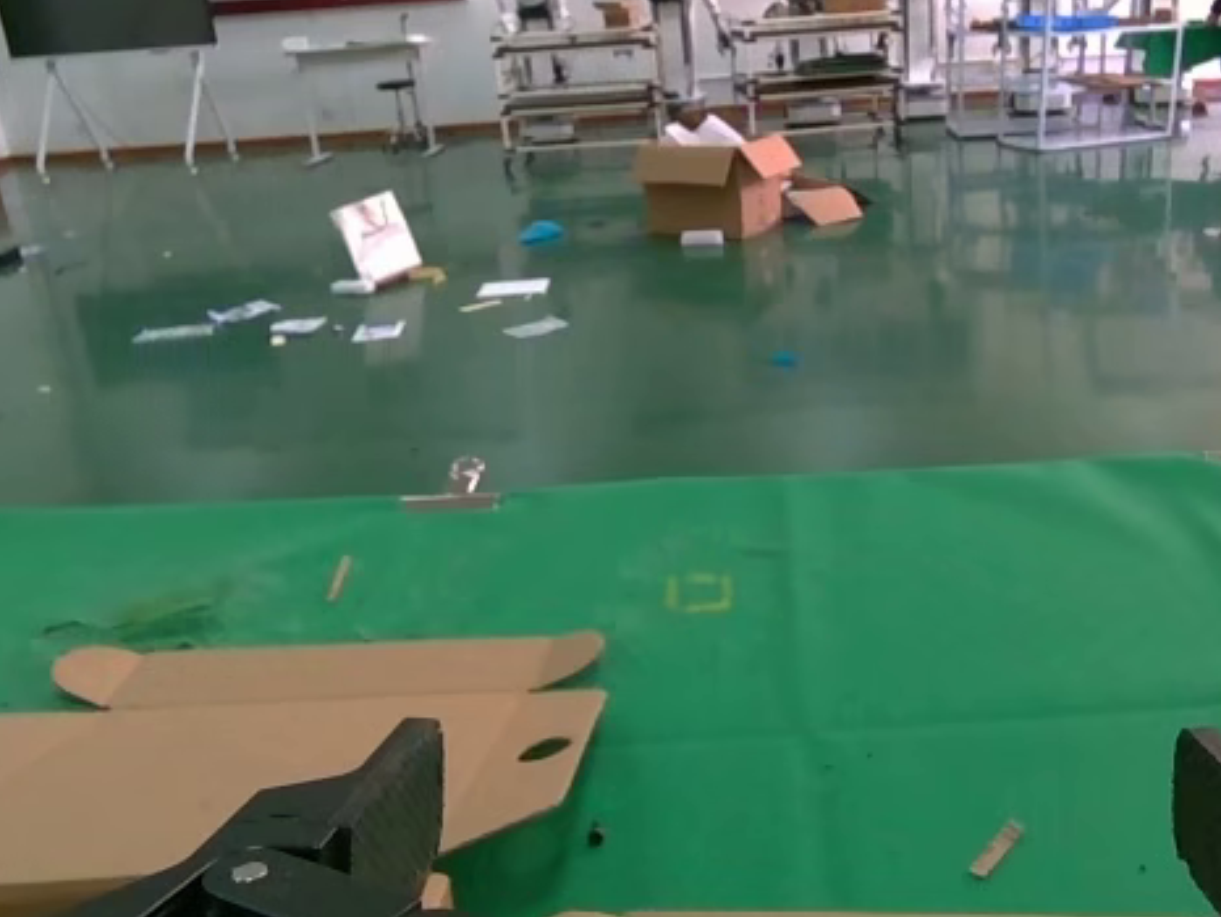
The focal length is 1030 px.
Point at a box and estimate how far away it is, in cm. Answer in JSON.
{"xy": [698, 187], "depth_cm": 440.8}
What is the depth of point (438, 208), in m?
5.519
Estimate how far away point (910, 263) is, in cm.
433.6
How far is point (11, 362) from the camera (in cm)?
366.8
